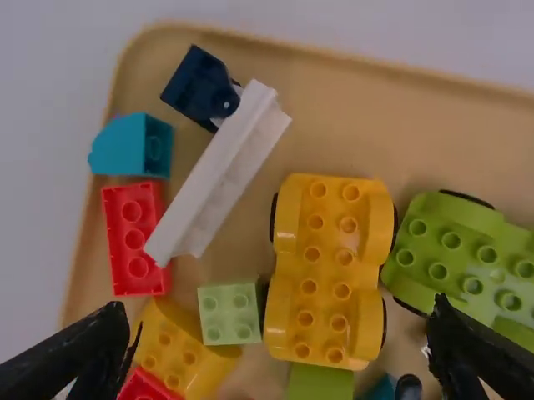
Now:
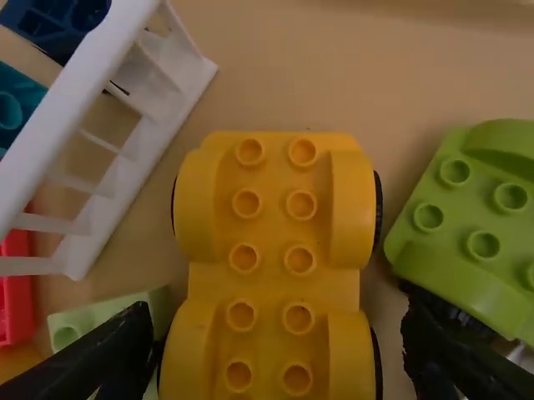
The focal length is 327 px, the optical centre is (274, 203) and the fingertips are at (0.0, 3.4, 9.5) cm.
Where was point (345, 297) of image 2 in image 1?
[370, 281]
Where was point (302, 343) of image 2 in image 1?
[343, 305]
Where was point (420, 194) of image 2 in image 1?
[400, 240]
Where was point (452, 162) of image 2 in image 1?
[416, 221]
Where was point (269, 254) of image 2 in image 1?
[327, 253]
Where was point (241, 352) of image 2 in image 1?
[307, 307]
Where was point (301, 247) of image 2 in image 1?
[346, 250]
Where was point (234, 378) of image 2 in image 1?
[302, 321]
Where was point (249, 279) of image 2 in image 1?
[314, 267]
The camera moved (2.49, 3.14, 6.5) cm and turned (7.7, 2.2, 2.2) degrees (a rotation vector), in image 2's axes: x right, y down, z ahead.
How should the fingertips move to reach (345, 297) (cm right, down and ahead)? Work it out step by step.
Same point in image 1: (370, 281)
Lens distortion: small
With the camera's turn undone = (370, 281) rotated by (-7.7, -2.2, -2.2) degrees = (364, 324)
Shift in y = 324 - 297 = 27 px
Pixels from centre = 324 - 203 = 121 px
Depth = (focal length * move down - pixels from centre * move ahead) / shift = (327 * 3.14 - 121 * 6.5) / 27 = (1026.78 - 786.5) / 27 = 240.28 / 27 = 8.9 cm
Right of the camera = (x - centre x) * depth / focal length = (345 - 274) * 8.9 / 327 = 1.9 cm
Down from the camera = (y - centre y) * depth / focal length = (297 - 203) * 8.9 / 327 = 2.6 cm
Offset = (right, down, depth) - fingertips = (1.9, 2.6, 8.9) - (0.0, 3.4, 9.5) = (1.9, -0.8, -0.6) cm
If I closed now, would that point be between the fingertips? yes
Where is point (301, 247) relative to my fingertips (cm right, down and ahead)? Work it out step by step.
Same point in image 1: (346, 250)
Lens distortion: small
With the camera's turn undone = (346, 250) rotated by (-7.7, -2.2, -2.2) degrees = (337, 293)
Shift in y = 293 - 247 = 46 px
Pixels from centre = 293 - 203 = 90 px
Depth = (focal length * move down - pixels from centre * move ahead) / shift = (327 * 3.14 - 90 * 6.5) / 46 = (1026.78 - 585) / 46 = 441.78 / 46 = 9.6 cm
Right of the camera = (x - centre x) * depth / focal length = (301 - 274) * 9.6 / 327 = 0.8 cm
Down from the camera = (y - centre y) * depth / focal length = (247 - 203) * 9.6 / 327 = 1.3 cm
Offset = (right, down, depth) - fingertips = (0.8, 1.3, 9.6) - (0.0, 3.4, 9.5) = (0.8, -2.1, 0.1) cm
If I closed now, would that point be between the fingertips? no
